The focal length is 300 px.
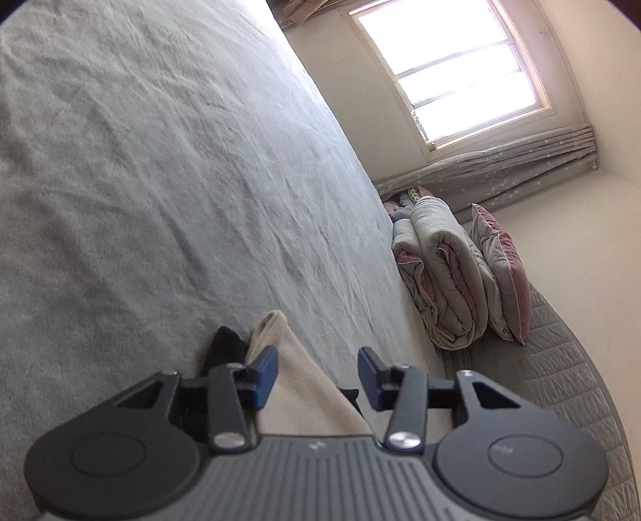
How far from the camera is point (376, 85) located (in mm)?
1944

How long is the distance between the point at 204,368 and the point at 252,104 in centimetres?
35.0

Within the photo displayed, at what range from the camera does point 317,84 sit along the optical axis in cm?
196.7

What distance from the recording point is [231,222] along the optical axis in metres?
0.216

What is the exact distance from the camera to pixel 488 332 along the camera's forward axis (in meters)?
1.189

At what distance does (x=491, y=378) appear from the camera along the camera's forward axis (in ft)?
3.255

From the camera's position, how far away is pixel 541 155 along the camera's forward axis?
1818 millimetres

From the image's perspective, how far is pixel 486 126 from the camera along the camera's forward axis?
2.002 m

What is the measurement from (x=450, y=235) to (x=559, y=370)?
740mm

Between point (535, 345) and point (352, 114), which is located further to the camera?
point (352, 114)

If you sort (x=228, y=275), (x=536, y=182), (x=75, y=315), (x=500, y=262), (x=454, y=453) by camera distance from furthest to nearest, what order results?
(x=536, y=182) > (x=500, y=262) > (x=228, y=275) > (x=75, y=315) > (x=454, y=453)

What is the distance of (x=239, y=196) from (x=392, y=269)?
0.671 m

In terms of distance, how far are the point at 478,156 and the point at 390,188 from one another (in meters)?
0.772

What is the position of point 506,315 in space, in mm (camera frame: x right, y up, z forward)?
(790, -135, 1060)

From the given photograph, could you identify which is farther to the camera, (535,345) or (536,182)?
(536,182)

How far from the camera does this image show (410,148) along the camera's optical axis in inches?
85.31

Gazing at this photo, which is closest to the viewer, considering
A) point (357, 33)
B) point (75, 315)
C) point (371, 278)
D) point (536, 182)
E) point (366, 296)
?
point (75, 315)

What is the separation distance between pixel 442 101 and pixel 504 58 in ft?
2.671

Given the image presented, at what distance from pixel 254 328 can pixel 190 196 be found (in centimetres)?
9.6

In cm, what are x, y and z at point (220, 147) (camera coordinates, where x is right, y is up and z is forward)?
(-8.4, 11.9, 23.7)

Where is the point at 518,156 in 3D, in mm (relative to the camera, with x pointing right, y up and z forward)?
(1648, 1029, 1871)

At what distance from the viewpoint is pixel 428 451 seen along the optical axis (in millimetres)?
60
